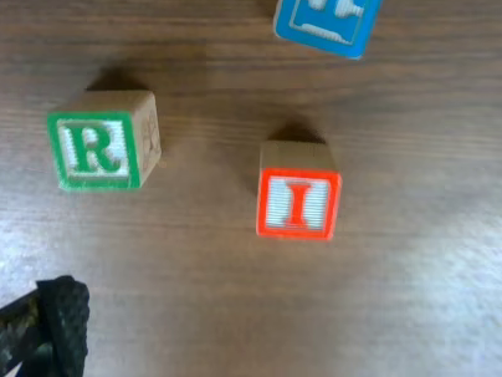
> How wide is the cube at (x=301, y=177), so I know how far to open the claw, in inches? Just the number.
1.2
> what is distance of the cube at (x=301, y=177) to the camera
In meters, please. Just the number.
0.150
